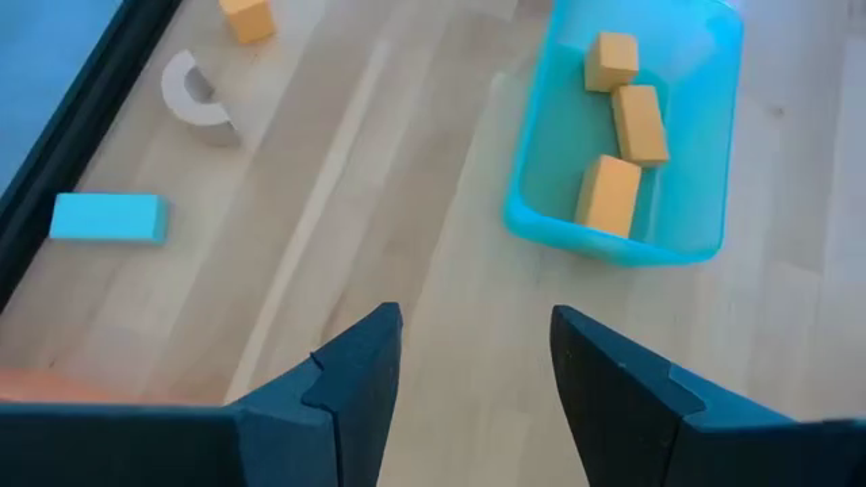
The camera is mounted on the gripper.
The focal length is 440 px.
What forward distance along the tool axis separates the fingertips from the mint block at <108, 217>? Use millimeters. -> 169 millimeters
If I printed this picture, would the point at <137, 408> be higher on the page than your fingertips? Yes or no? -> no
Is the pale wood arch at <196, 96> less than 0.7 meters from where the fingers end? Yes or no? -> yes
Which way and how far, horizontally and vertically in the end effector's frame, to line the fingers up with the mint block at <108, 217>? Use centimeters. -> left by 22.0 centimeters; down by 2.0 centimeters
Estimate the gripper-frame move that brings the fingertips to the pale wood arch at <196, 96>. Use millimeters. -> left by 176 millimeters; up by 52 millimeters; forward by 220 millimeters
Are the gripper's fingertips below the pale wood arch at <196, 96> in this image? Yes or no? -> yes
